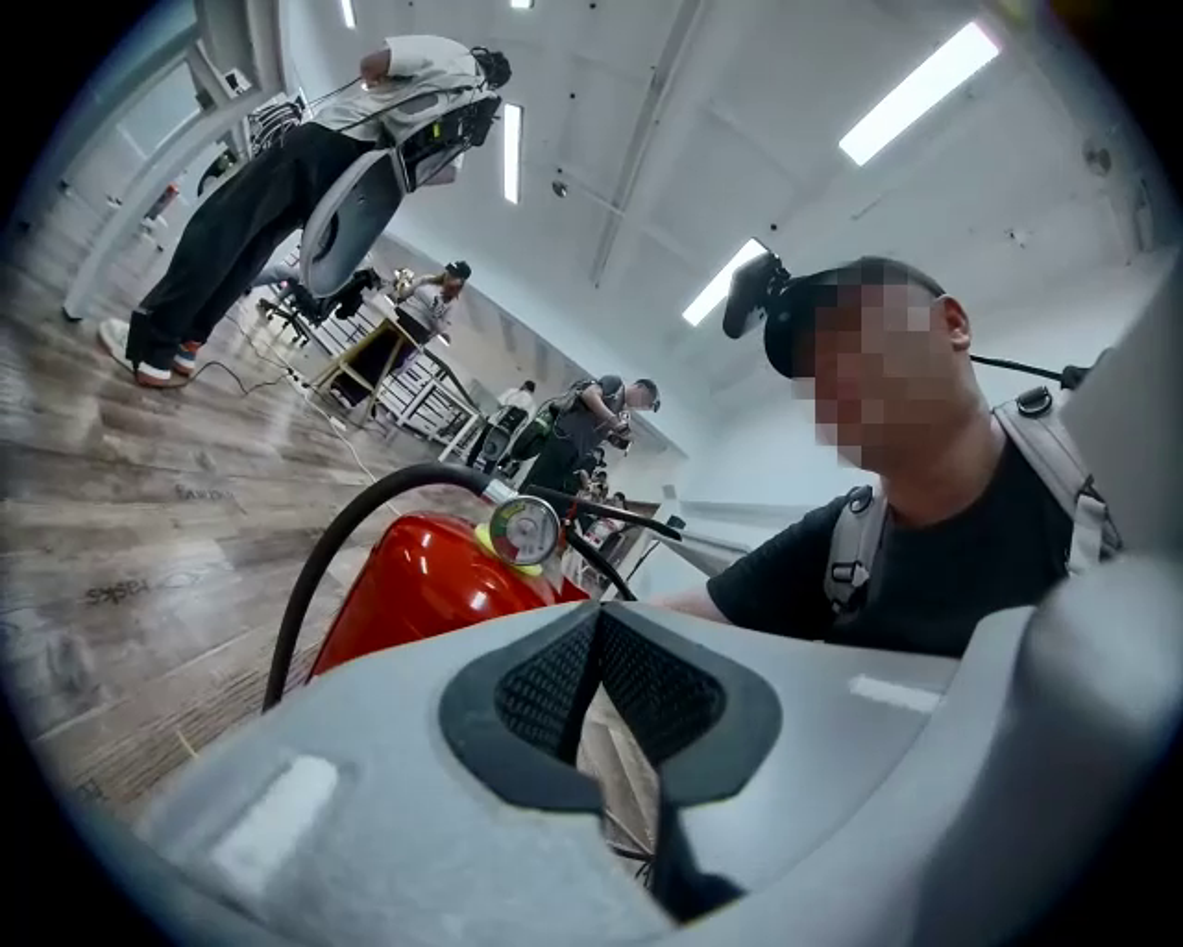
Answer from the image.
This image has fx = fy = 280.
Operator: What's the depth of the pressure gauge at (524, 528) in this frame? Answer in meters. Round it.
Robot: About 0.14 m.
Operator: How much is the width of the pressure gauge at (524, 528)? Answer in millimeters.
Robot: roughly 36 mm
